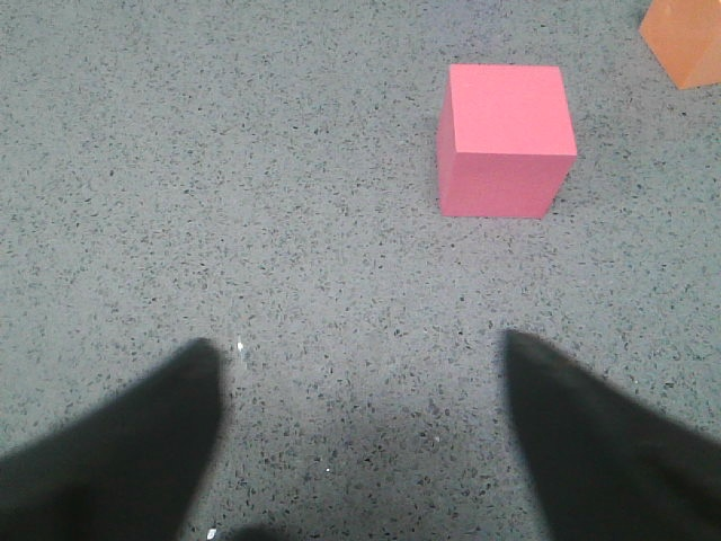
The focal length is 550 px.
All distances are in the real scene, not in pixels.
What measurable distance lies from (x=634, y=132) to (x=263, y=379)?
27.5 cm

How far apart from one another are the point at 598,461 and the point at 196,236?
27.2 cm

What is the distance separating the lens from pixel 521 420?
10.1 centimetres

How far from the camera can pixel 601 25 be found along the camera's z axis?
1.322ft

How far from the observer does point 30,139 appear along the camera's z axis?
349mm

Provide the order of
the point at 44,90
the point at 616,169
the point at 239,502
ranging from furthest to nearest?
1. the point at 44,90
2. the point at 616,169
3. the point at 239,502

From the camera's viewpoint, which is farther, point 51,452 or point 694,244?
point 694,244

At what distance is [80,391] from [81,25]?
268 millimetres

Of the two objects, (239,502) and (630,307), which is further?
(630,307)

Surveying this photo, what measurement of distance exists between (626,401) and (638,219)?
27.4 centimetres

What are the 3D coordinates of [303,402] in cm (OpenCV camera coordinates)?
(-2.8, 7.7, 27.2)

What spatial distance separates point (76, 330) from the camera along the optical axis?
28.9 cm

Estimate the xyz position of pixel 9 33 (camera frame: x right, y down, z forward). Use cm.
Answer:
(-25.0, -15.1, 39.5)

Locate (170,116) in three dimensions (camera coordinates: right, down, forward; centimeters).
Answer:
(-12.3, -8.3, 35.9)

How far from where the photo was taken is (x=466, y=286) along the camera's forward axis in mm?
302

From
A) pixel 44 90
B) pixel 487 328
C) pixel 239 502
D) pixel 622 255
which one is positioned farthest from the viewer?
pixel 44 90

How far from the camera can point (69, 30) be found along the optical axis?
39.6 cm

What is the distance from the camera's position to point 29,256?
12.17 inches

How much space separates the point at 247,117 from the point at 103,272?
0.427ft

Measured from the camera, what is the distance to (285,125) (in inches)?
14.01

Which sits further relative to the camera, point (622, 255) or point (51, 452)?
point (622, 255)

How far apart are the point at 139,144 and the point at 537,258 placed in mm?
251

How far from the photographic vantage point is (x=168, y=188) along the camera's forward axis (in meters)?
0.332
